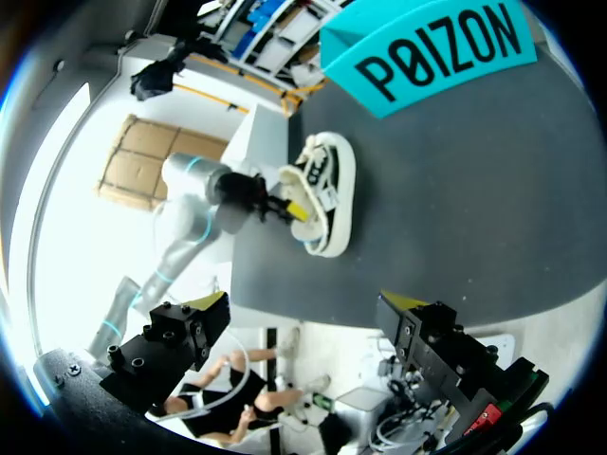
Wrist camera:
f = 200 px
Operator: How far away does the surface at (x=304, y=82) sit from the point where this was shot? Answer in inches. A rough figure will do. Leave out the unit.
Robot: 83
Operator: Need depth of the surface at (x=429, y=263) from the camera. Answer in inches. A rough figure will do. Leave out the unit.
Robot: 9
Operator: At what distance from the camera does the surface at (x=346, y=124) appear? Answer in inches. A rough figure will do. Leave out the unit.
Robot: 16
